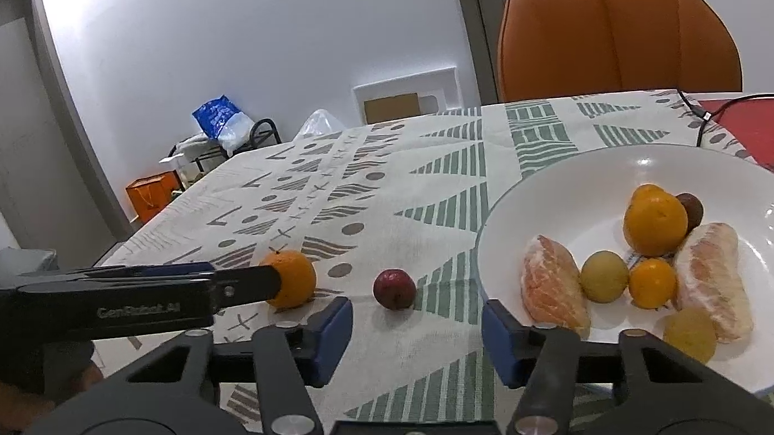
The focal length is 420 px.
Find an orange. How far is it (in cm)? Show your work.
Location: (293, 280)
Opposite edges: (283, 250), (297, 307)
Size in pixels = sqrt((297 - 283)^2 + (307 - 250)^2) = 59 px
Real size: about 3.8 cm
Depth = focal length * real size / size in pixels = 420 * 3.8 / 59 = 27.1 cm
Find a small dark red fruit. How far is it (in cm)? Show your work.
Location: (394, 289)
Opposite edges: (372, 289), (416, 289)
Size in pixels = 416 - 372 = 44 px
Real size: about 2.6 cm
Depth = focal length * real size / size in pixels = 420 * 2.6 / 44 = 24.8 cm
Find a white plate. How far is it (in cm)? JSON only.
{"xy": [543, 202], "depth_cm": 25.2}
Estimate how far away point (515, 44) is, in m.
0.637
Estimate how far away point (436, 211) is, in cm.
31.9
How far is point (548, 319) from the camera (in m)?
0.178
